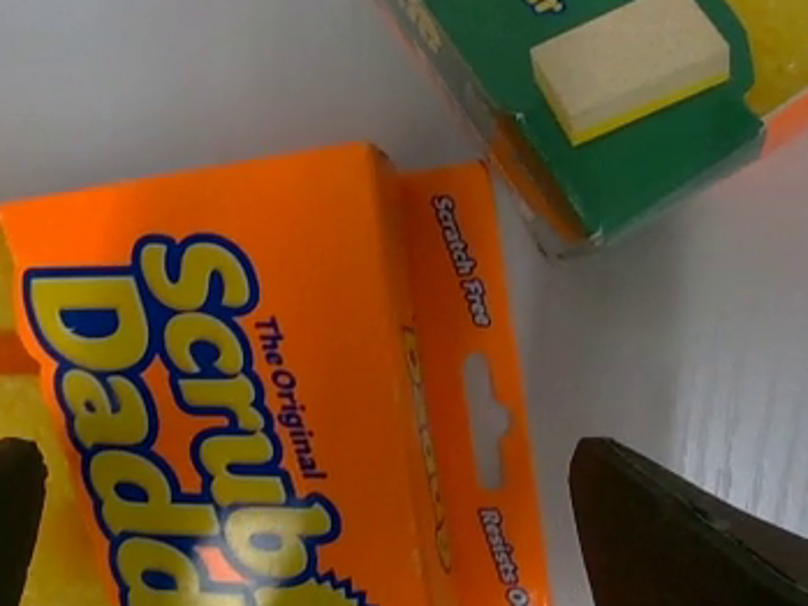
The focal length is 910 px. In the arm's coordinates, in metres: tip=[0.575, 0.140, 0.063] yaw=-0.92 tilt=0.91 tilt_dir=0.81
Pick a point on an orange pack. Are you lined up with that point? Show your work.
Orange pack: pixel (281, 567)
Going straight down, the gripper lands at: (301, 456)
Offset right in the image ≈ -0.003 m
Offset up in the image ≈ -0.017 m
Image right, in the arm's axes = (cos(yaw), sin(yaw)) = (cos(-0.92), sin(-0.92)) = (0.606, -0.796)
Image up, in the arm's axes = (-sin(yaw), cos(yaw)) = (0.796, 0.606)
Move = offset right × image right + offset up × image up = -0.003 × (0.606, -0.796) + (-0.017) × (0.796, 0.606) = (-0.015, -0.008) m
New position = tip + move = (0.575, 0.140) + (-0.015, -0.008) = (0.560, 0.132) m
Distance to move = √((-0.015)² + (-0.008)²) = 0.017 m
Lined up (within 0.02 m)? 0.017 < 0.02, so yes
